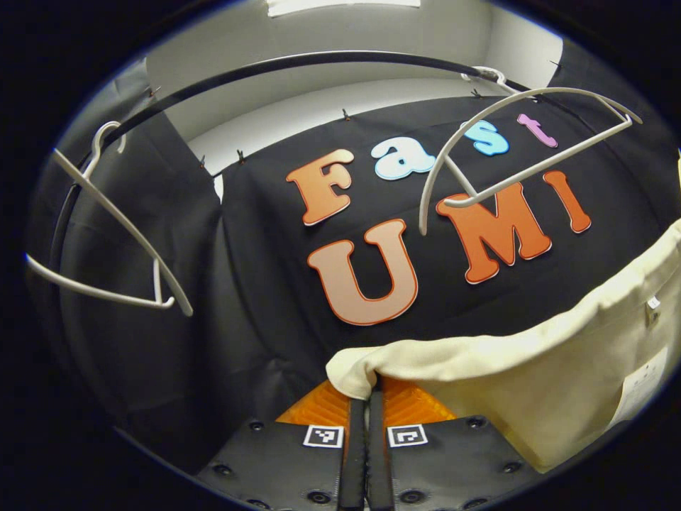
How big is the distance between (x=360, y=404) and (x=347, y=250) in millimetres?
663

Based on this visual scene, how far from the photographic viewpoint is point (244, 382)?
1.797 ft

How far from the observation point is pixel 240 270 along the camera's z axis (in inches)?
31.43

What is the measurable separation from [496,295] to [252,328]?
0.803 metres

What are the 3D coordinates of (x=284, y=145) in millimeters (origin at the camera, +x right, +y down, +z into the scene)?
(-290, -615, 980)

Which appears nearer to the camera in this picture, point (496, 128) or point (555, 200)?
point (555, 200)

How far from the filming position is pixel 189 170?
2.467ft

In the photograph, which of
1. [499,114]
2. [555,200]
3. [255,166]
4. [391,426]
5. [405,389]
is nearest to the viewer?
[391,426]

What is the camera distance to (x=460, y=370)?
0.097m

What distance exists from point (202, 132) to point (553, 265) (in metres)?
2.758

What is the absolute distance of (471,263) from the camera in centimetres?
60.5

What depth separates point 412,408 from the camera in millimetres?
77

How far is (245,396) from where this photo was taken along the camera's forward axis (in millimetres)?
515

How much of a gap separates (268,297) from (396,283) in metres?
0.443

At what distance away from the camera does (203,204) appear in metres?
0.830

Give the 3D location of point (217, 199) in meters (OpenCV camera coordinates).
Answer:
(-0.601, -0.303, 0.955)

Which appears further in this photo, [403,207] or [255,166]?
[255,166]

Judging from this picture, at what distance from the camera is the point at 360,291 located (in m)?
0.706

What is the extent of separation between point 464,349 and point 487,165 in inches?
31.71

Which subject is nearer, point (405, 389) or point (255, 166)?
point (405, 389)

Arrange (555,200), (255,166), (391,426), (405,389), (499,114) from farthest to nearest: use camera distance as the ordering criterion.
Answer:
(255,166), (499,114), (555,200), (405,389), (391,426)

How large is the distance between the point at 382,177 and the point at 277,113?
1.424 m

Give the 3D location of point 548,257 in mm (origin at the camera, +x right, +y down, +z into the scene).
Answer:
(662, 3, 499)
